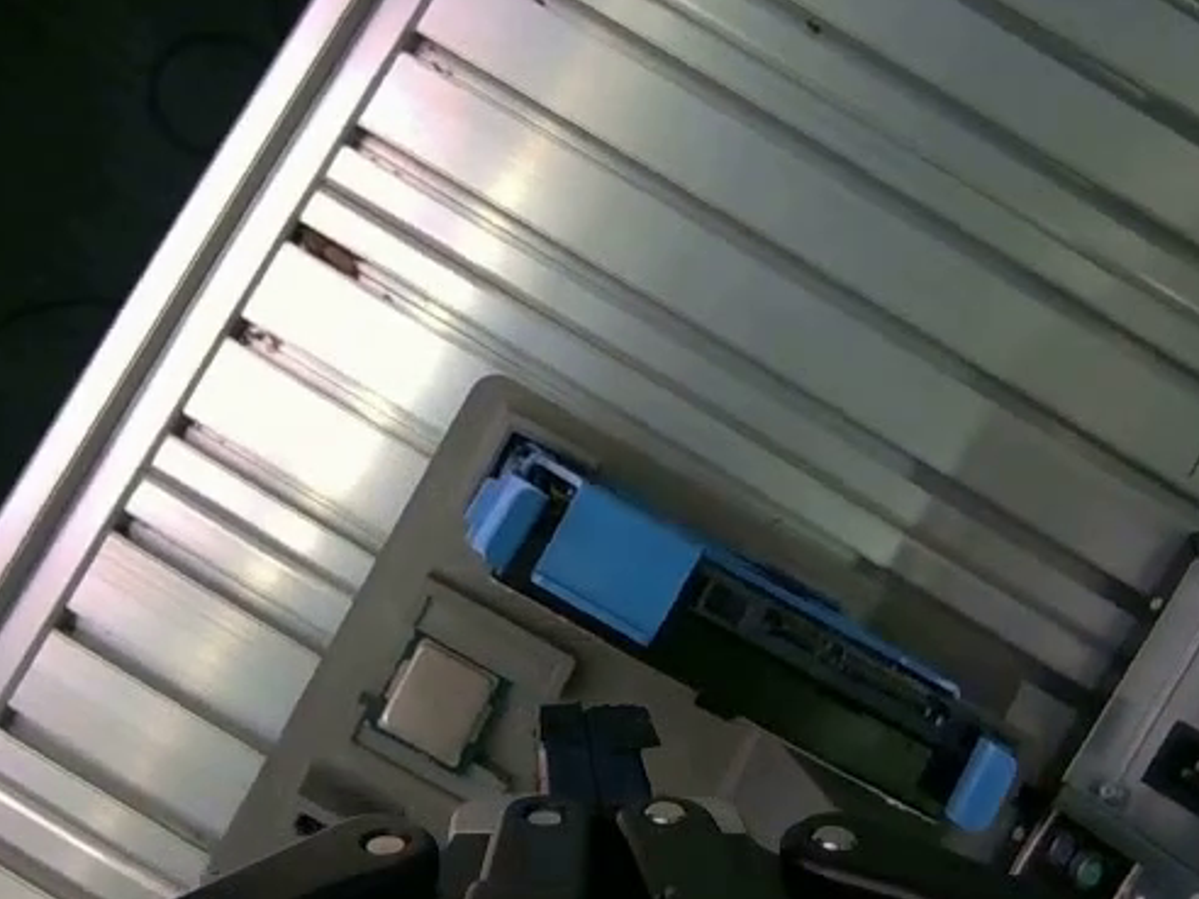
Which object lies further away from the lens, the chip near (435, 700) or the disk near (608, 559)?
the chip
